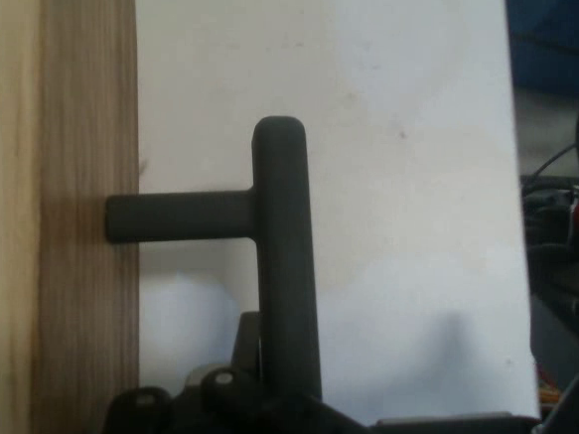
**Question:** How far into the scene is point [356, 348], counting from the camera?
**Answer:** 22.8 cm

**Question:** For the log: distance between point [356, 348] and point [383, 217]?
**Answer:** 5.2 cm

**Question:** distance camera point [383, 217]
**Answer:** 23.8 cm

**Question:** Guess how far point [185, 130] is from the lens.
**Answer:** 23.9 cm

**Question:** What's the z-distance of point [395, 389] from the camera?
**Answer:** 22.6 cm

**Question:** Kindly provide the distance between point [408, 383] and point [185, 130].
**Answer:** 13.1 cm

